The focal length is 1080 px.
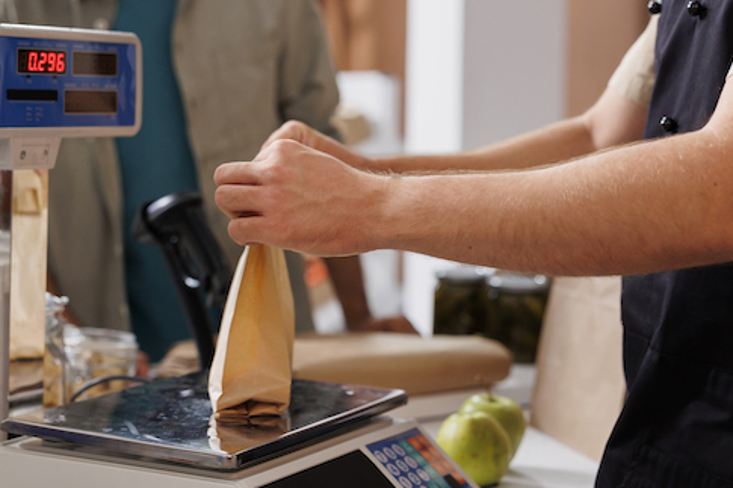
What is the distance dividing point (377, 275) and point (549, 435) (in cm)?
217

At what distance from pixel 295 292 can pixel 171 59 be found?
0.52 m

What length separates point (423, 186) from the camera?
86 centimetres

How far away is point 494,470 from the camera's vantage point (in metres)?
1.16

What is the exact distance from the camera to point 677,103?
1009mm

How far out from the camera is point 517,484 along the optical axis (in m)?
1.20

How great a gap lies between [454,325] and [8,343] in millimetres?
818

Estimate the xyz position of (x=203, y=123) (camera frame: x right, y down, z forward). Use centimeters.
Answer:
(-32, -23, 207)

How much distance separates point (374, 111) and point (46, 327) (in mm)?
2594

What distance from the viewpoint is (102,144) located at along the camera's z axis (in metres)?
2.00

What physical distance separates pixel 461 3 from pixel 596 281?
1.58m

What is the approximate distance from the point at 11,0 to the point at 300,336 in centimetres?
96

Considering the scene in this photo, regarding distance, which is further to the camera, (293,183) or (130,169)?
(130,169)

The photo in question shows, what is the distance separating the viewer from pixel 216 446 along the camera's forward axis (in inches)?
33.3

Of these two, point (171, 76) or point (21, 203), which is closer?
point (21, 203)

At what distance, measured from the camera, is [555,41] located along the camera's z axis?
9.33 ft

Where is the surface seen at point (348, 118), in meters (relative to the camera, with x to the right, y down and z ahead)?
(-0.06, -0.40, 3.40)

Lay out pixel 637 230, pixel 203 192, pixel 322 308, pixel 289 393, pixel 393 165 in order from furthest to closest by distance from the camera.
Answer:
pixel 322 308 → pixel 203 192 → pixel 393 165 → pixel 289 393 → pixel 637 230

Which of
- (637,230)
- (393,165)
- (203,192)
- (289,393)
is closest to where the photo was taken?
(637,230)

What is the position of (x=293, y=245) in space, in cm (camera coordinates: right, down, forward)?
(-6, 0, 87)

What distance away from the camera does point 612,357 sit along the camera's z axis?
1301 millimetres

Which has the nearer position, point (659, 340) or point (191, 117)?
point (659, 340)

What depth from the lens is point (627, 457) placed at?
1.02m
